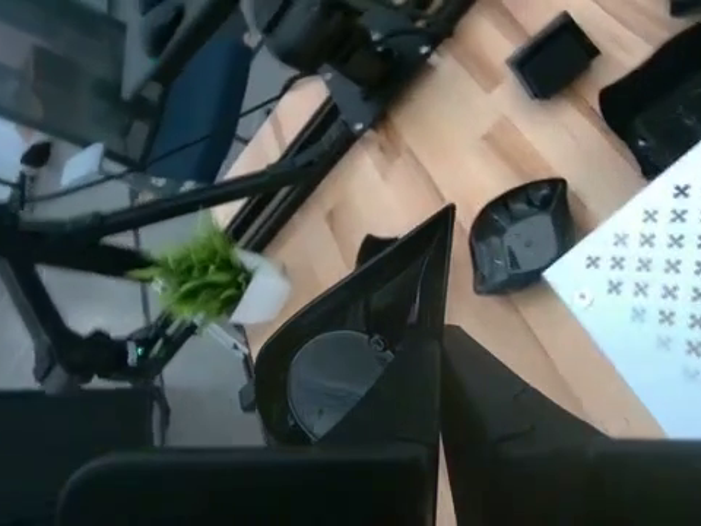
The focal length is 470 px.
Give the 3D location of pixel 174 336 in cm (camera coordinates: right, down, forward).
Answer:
(-26.7, 11.3, 75.0)

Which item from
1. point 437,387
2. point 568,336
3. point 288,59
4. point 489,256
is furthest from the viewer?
point 288,59

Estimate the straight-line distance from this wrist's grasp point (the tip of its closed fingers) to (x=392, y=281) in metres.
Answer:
0.019

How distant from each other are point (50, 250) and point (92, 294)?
279.6 centimetres

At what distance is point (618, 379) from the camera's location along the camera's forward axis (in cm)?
31.3

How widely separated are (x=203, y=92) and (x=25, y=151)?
13.734 feet

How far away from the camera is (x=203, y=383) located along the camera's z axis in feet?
7.393

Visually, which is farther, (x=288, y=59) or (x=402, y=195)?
(x=402, y=195)

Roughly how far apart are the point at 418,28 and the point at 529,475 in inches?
20.12

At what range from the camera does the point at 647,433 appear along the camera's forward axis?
0.967 ft

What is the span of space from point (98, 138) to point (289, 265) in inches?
57.86

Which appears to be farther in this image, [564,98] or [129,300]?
[129,300]

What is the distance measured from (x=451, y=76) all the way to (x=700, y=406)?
1.288 feet

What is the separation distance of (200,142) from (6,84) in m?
0.614

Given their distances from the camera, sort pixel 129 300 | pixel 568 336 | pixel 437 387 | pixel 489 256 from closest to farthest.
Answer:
1. pixel 437 387
2. pixel 568 336
3. pixel 489 256
4. pixel 129 300

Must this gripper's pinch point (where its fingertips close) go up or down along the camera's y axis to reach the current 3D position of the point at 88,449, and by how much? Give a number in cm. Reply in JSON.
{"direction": "down", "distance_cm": 75.8}

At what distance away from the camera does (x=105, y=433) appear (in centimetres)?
214.9

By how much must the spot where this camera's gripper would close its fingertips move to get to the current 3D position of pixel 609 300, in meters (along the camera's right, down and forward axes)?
(0.097, -0.002, 0.097)

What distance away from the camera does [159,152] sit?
1802 millimetres

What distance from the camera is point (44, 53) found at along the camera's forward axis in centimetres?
163.4

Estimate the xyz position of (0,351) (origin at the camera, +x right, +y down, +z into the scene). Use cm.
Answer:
(-275.8, 70.2, 398.5)

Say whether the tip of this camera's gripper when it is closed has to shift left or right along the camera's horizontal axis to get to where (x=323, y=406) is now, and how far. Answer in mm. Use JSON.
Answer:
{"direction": "left", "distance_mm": 27}

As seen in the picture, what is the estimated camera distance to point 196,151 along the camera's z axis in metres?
1.595

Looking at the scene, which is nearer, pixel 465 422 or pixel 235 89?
pixel 465 422

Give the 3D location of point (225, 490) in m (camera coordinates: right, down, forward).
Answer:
(-0.009, 0.017, 0.036)

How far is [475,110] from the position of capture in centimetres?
44.9

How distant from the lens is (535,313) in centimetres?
36.6
